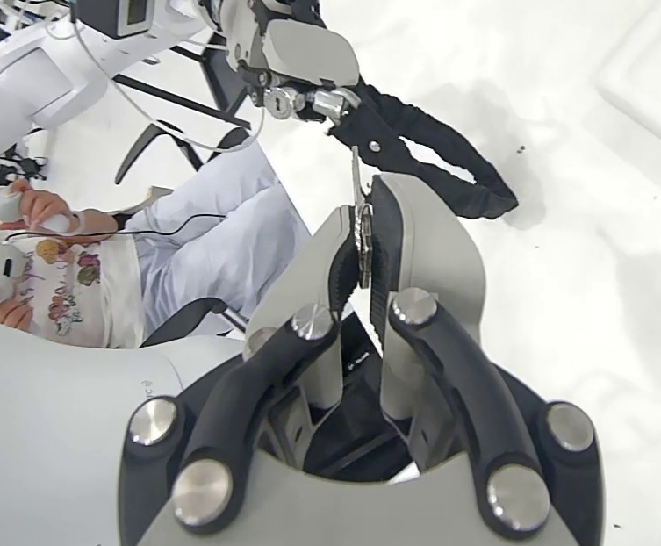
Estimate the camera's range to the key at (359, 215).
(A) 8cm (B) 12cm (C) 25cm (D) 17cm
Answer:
B
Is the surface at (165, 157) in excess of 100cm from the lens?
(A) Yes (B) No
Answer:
A
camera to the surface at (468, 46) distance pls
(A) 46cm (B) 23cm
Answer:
A
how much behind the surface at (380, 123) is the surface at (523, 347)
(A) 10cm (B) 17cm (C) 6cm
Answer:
B
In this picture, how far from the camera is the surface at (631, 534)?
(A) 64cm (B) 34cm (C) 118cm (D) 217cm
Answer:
B
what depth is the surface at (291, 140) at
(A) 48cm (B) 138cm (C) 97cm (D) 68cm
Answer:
D
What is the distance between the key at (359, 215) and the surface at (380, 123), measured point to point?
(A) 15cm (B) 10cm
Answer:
A
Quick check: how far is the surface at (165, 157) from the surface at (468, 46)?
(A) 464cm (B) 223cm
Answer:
B
